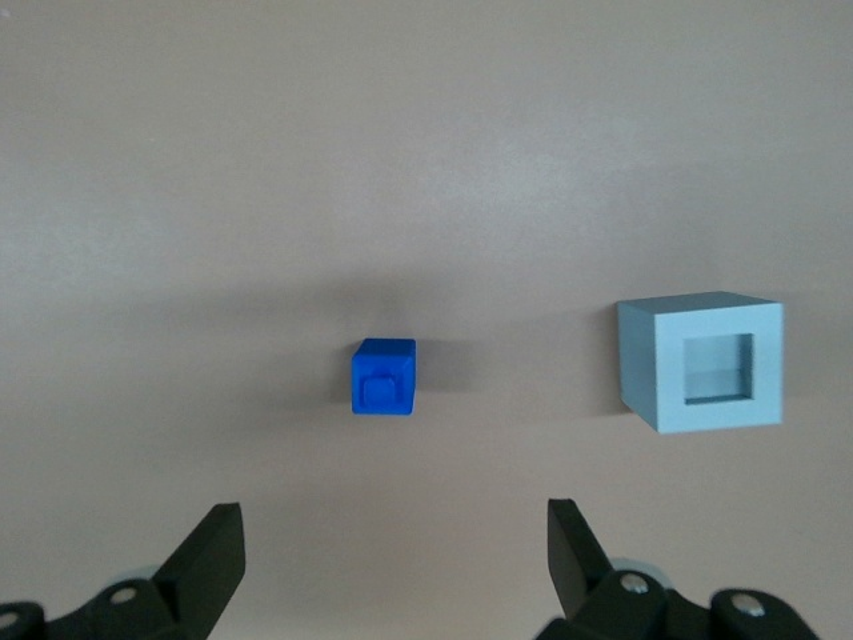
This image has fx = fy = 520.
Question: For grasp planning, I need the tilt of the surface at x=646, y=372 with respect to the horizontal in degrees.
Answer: 89

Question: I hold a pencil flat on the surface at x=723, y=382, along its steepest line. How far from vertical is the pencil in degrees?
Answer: 86

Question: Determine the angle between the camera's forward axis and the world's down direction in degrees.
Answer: 10

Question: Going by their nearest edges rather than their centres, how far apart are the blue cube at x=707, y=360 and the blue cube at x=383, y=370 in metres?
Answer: 0.169

